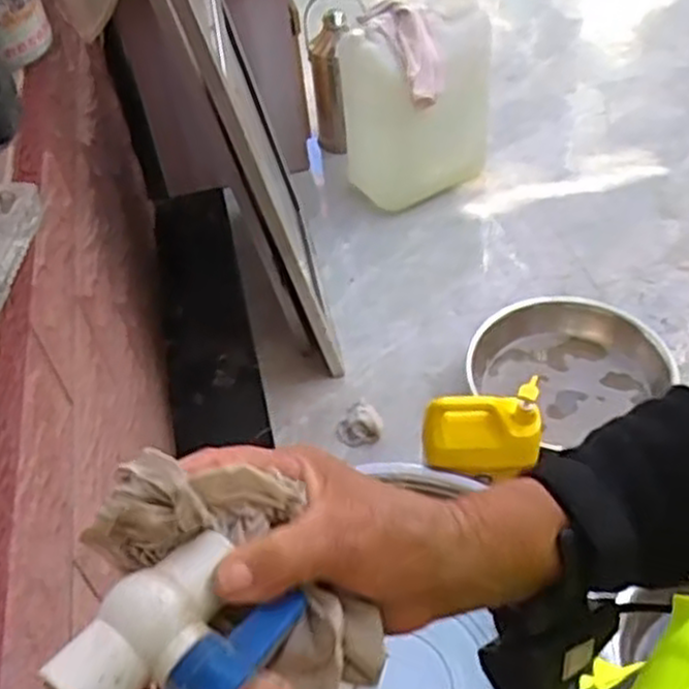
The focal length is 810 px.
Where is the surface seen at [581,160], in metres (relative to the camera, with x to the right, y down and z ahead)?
(0.736, -0.573, 2.518)

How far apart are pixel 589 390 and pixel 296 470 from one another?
148.0 centimetres

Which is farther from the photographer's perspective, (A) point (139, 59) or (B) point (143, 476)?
(A) point (139, 59)

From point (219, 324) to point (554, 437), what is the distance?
1.25 m

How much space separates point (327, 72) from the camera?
2.30 m

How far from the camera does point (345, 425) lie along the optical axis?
175.5 cm

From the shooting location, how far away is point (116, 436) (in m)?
1.13

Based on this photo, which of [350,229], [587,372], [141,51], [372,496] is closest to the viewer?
[372,496]

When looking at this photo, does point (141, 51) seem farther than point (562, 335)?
Yes

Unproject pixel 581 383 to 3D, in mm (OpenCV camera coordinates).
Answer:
(499, 82, 1726)

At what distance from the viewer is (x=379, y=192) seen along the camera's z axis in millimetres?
2504

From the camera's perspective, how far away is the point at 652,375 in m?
1.73

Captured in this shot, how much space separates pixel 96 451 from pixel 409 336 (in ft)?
3.26

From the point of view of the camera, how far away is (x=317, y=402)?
1822 millimetres

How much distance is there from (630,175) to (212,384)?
1390 millimetres

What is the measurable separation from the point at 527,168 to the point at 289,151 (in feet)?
2.39

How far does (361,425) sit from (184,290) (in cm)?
104.4

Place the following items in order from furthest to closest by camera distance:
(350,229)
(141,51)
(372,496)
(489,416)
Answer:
(350,229) → (141,51) → (489,416) → (372,496)

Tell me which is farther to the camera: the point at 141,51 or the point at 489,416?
the point at 141,51

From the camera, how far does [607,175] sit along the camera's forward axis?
2389 millimetres

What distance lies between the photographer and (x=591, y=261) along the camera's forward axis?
7.027ft

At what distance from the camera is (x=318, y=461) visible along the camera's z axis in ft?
1.08

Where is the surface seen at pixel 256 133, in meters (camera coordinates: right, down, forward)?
(-0.210, -0.505, 1.922)
